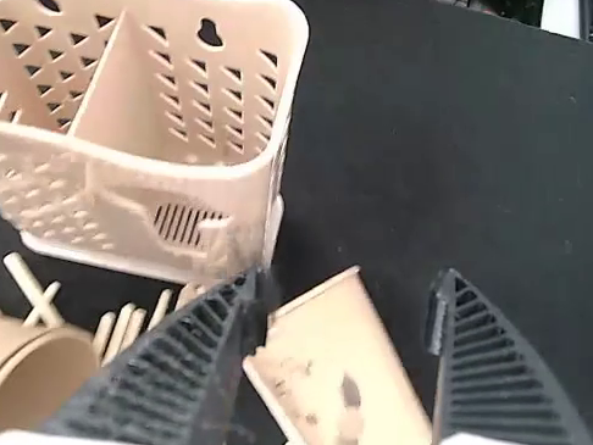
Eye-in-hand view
[INFO] distance between point [62, 122] and point [463, 349] (inches): 10.8
[INFO] point [394, 138] observed depth (inches): 13.7
[INFO] closer: point [256, 148] or point [227, 235]: point [227, 235]
[INFO] nearer of point [511, 79] and point [62, 122]: point [62, 122]
